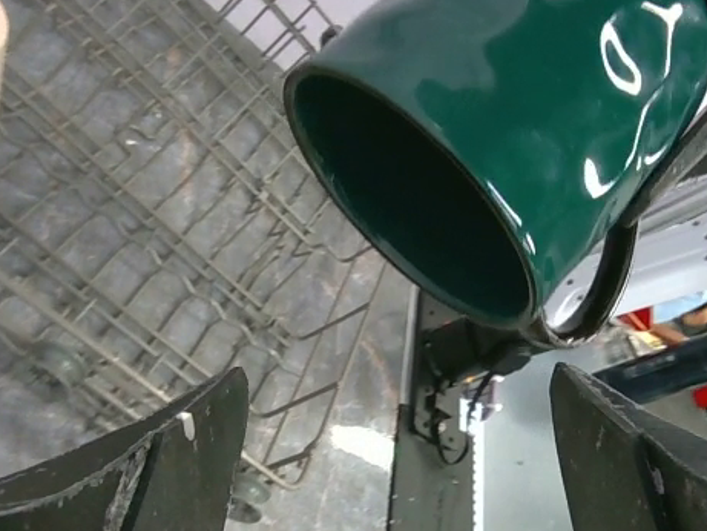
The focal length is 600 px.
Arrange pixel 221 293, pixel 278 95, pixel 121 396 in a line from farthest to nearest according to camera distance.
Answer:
pixel 278 95, pixel 221 293, pixel 121 396

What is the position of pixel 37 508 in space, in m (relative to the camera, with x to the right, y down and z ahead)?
(-0.035, 0.027, 0.067)

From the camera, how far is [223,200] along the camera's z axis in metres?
0.55

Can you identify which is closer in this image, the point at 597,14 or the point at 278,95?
the point at 597,14

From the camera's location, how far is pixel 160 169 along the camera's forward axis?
20.17 inches

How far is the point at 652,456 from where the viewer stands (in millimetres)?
84

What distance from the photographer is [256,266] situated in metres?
0.54

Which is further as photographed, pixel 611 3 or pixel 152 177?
pixel 152 177

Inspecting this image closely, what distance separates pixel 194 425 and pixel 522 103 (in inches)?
3.59

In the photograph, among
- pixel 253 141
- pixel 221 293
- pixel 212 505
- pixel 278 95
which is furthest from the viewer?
pixel 278 95

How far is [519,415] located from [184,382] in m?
0.45

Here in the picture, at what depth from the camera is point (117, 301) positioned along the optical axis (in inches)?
16.91

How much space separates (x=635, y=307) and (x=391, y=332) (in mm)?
243

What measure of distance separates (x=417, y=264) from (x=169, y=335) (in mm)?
315

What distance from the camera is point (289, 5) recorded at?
27.12 inches

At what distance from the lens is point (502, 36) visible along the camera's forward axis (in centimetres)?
12.8

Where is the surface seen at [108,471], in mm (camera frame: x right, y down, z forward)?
(-34, 29, 84)

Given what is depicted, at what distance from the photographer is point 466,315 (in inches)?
6.81

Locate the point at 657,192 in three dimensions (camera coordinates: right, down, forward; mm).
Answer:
(86, -21, 164)

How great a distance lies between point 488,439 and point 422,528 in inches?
6.43

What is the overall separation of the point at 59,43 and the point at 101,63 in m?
0.03

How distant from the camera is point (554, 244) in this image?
0.431 feet
